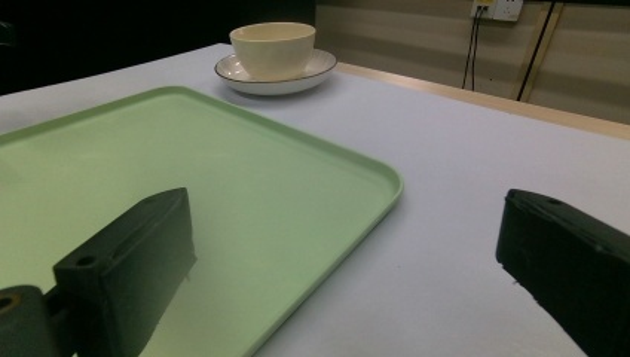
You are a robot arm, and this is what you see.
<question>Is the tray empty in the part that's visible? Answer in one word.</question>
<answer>Yes</answer>
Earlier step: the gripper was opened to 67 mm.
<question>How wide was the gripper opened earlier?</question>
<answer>The gripper was opened to 67 mm.</answer>
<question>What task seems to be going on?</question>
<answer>A robot gripper seems to be working at a table with a tray, a bowl and a plate, perhaps to move the dishes.</answer>
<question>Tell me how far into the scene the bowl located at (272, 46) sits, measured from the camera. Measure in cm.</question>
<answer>~42.1cm</answer>
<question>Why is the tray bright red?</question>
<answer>It's not red; it's light green.</answer>
